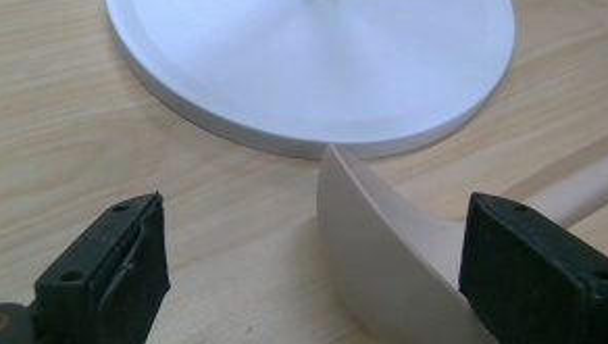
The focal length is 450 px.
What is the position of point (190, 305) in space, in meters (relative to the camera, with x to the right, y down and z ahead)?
(-0.040, 0.046, 0.153)

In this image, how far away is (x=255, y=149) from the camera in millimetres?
189

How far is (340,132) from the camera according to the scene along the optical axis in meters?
0.188

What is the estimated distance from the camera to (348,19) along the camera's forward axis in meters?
0.227

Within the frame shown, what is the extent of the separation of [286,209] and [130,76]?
93 mm

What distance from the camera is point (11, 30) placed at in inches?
7.87

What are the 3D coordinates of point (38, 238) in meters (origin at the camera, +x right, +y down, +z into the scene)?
(-0.096, 0.024, 0.155)

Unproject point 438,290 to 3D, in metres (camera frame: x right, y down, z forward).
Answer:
(0.030, 0.026, 0.101)

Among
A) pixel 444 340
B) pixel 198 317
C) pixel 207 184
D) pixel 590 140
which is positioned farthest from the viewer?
pixel 590 140

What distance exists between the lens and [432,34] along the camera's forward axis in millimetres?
230

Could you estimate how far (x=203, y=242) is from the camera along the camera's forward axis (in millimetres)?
165

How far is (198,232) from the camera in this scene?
0.547 feet

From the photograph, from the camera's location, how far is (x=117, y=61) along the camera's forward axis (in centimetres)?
20.1

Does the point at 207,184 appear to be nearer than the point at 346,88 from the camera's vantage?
Yes

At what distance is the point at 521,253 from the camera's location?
0.273 ft

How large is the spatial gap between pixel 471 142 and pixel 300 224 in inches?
3.56

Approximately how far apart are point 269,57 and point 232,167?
0.183 ft

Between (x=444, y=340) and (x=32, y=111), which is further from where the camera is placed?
(x=32, y=111)

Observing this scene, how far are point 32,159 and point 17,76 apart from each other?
0.044 meters

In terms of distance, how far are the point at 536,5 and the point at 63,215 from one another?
0.884 feet

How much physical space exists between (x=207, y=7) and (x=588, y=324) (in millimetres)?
198

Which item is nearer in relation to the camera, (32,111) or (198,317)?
(198,317)

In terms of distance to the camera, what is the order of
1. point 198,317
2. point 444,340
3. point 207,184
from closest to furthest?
1. point 444,340
2. point 198,317
3. point 207,184
